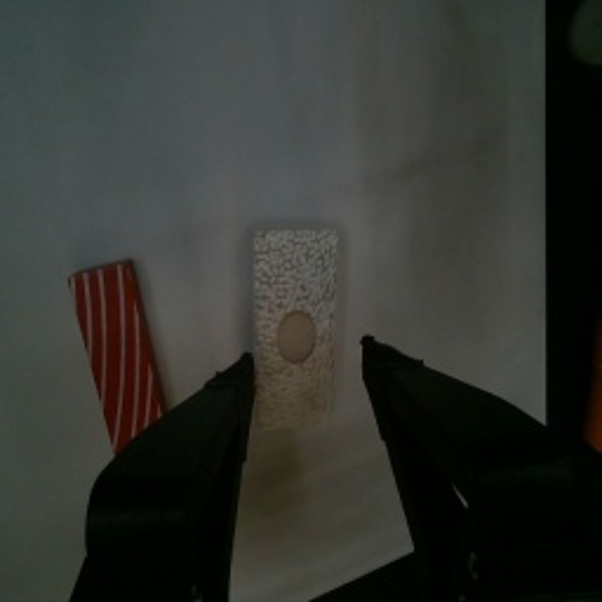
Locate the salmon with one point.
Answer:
(114, 349)

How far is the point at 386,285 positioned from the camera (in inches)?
7.44

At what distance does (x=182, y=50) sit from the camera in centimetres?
15.5

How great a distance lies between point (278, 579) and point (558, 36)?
26.1 centimetres

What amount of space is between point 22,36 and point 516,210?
0.760 feet

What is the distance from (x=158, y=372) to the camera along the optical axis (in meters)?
0.179

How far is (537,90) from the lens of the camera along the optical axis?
180 mm

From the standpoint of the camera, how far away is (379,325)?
0.193 meters

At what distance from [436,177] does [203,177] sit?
4.41 inches

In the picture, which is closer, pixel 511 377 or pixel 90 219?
pixel 90 219

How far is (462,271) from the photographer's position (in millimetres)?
194

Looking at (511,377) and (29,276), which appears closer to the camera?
(29,276)

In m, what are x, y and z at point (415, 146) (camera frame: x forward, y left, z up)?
(0.177, -0.054, 0.057)

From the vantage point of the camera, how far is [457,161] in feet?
0.596

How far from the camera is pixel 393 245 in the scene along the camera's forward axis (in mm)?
185

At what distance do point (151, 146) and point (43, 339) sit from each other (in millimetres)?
84

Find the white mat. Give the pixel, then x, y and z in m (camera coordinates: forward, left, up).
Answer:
(447, 142), at (0.179, -0.071, 0.059)

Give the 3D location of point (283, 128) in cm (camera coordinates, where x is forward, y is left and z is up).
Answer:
(16.7, 0.9, 6.0)
